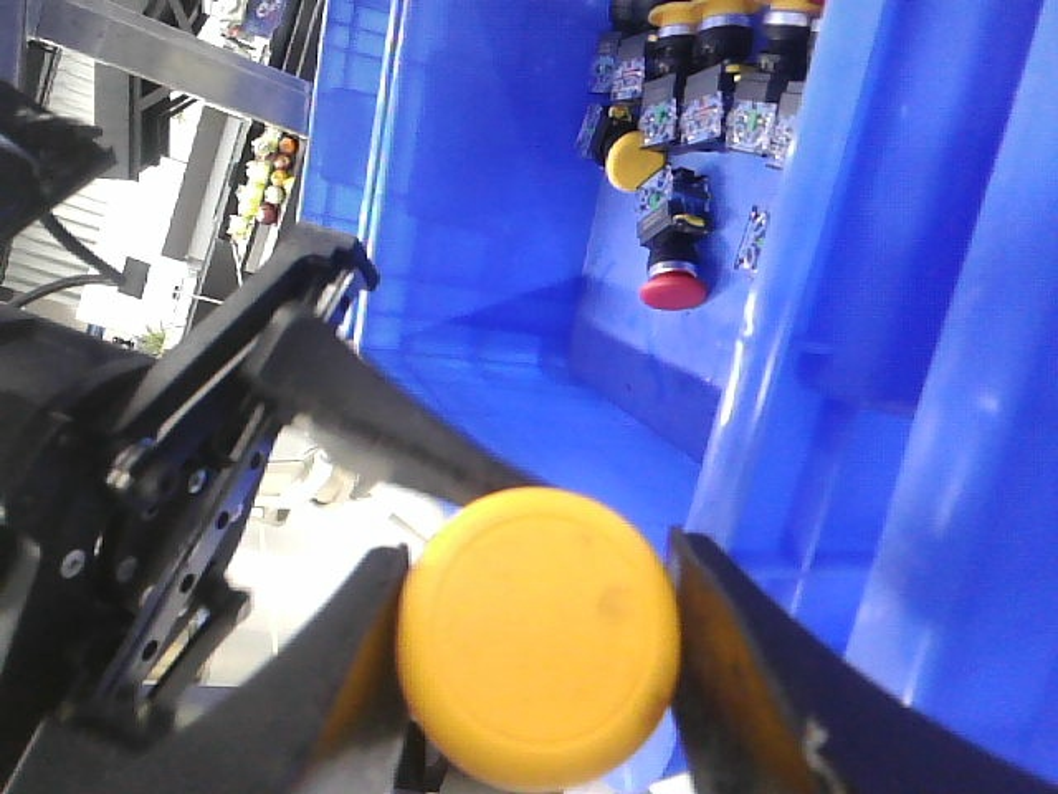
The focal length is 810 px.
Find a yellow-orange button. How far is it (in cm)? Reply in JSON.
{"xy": [538, 629], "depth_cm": 9.7}
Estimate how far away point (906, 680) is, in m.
0.136
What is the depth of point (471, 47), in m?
0.540
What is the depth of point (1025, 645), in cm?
13.8
